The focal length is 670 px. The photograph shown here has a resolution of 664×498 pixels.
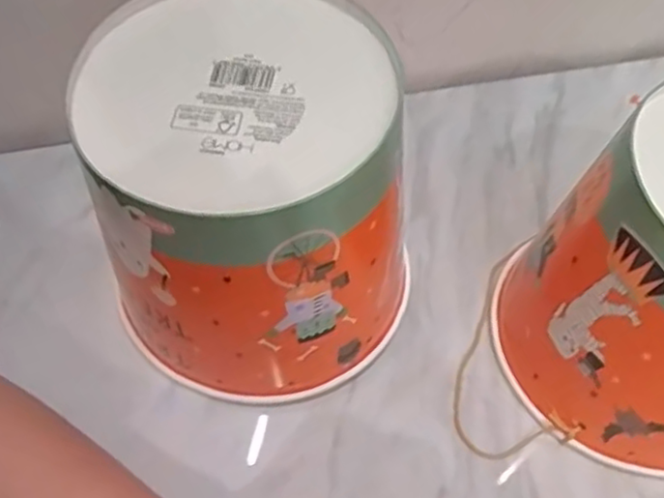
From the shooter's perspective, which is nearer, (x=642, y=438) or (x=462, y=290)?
(x=642, y=438)

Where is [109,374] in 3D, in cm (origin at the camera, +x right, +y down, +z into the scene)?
(-11.7, 6.7, 34.7)

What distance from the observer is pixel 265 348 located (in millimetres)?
304

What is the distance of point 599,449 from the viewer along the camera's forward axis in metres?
0.33

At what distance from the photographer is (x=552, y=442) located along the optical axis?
342 millimetres

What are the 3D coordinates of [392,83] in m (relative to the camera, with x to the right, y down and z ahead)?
(0.024, -0.062, 0.270)

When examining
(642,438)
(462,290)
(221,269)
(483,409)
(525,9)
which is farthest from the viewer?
(525,9)

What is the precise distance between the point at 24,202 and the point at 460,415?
0.29 metres

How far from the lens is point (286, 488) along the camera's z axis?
1.052ft

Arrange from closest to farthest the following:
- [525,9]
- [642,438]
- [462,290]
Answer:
1. [642,438]
2. [462,290]
3. [525,9]

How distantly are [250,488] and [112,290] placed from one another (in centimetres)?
13.8

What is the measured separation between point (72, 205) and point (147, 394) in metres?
0.14

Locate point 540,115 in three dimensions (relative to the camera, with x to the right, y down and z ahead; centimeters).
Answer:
(14.5, -9.0, 48.1)

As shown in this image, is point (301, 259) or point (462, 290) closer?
point (301, 259)

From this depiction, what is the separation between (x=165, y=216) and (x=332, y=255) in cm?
6.7

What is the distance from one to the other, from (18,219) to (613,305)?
0.33 meters

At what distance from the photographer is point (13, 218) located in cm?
40.4

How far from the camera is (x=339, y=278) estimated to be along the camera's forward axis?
286 millimetres

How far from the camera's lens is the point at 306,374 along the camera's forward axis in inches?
13.01

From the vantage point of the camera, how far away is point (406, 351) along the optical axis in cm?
36.9

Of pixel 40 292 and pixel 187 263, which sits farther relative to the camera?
pixel 40 292

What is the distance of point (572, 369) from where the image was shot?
1.047 ft

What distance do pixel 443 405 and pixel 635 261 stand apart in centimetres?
12.8
